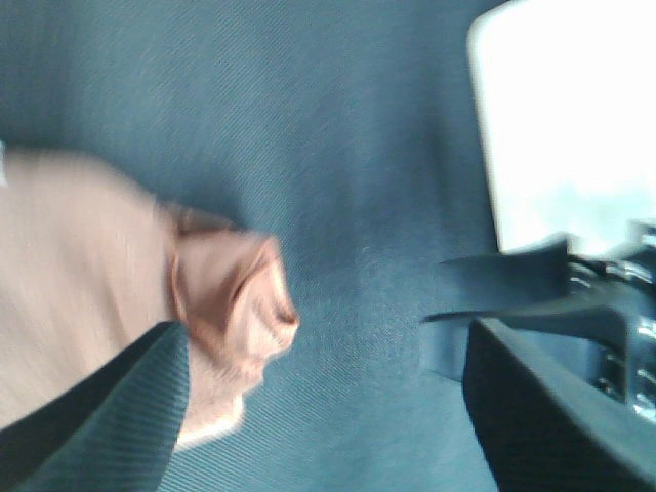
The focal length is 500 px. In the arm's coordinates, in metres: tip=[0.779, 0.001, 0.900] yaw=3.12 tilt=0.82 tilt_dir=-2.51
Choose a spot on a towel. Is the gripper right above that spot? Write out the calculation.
Towel: at (104, 277)
Spot straight below the gripper: (98, 311)
Gap right in the picture ≈ 0.001 m
Gap up in the picture ≈ 0.016 m
Picture right, in the arm's axes = (cos(yaw), sin(yaw)) = (cos(3.12), sin(3.12)) = (-1.000, 0.022)
Picture up, in the arm's axes = (-sin(yaw), cos(yaw)) = (-0.022, -1.000)
Move = gap right · picture right + gap up · picture up = 0.001 · (-1.000, 0.022) + 0.016 · (-0.022, -1.000) = (-0.001, -0.016) m
New position = tip + move = (0.779, 0.001) + (-0.001, -0.016) = (0.778, -0.015) m
Distance to move = √((-0.001)² + (-0.016)²) = 0.016 m
Lined up (within 0.02 m)? 0.016 < 0.02, so yes
